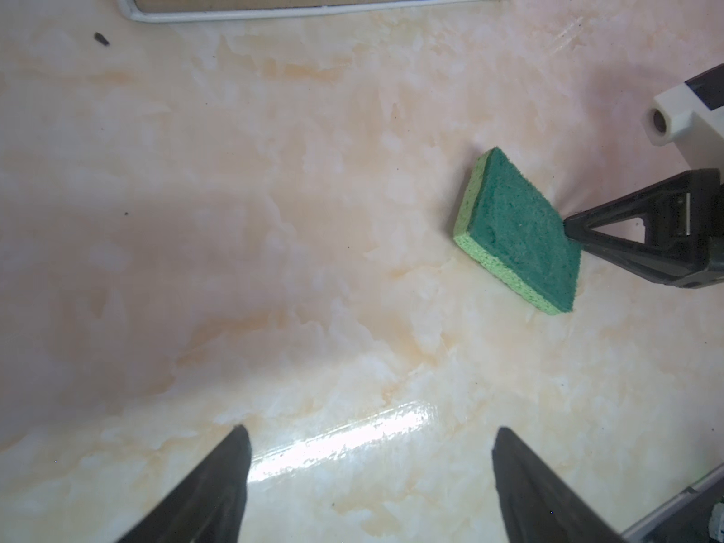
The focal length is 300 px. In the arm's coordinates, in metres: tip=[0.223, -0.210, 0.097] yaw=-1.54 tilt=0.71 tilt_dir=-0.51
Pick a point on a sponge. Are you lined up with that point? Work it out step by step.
Sponge: at (525, 235)
Where the gripper would land, going straight down: (310, 381)
Offset right in the image: about 0.152 m
Offset up in the image: about 0.088 m
Image right, in the arm's axes = (cos(yaw), sin(yaw)) = (cos(-1.54), sin(-1.54)) = (0.031, -1.000)
Image up, in the arm's axes = (-sin(yaw), cos(yaw)) = (1.000, 0.031)
Move = offset right * image right + offset up * image up = 0.152 * (0.031, -1.000) + 0.088 * (1.000, 0.031) = (0.093, -0.149) m
New position = tip + move = (0.223, -0.210) + (0.093, -0.149) = (0.316, -0.359) m
Distance to move = sqrt(0.093^2 + (-0.149)^2) = 0.176 m
Lined up (within 0.02 m)? 0.176 >= 0.02, so no
